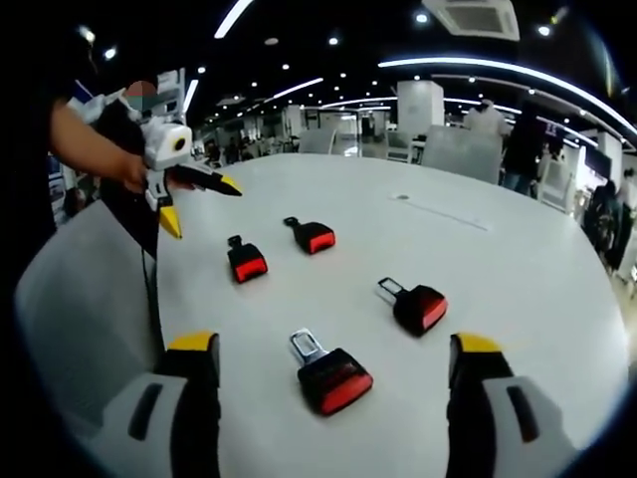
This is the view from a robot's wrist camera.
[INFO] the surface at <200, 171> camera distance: 28.4 cm
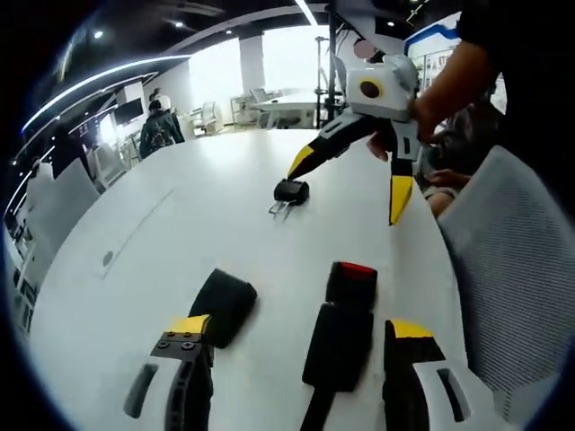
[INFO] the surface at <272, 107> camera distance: 182.9 cm
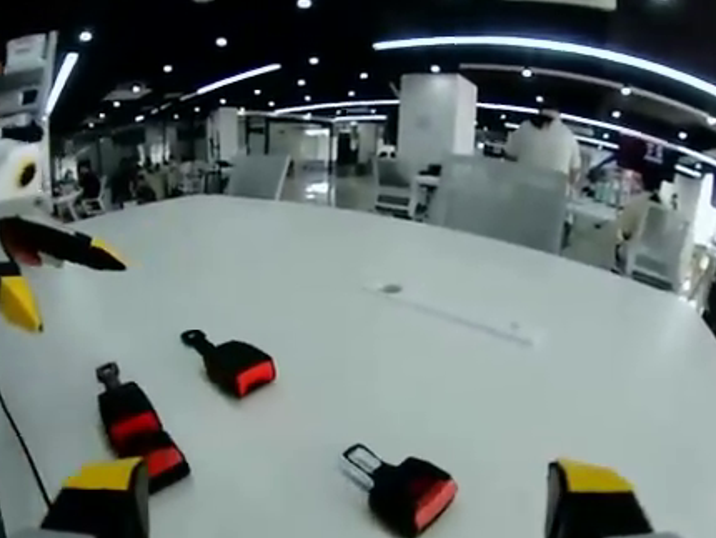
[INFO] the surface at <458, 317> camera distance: 50.9 cm
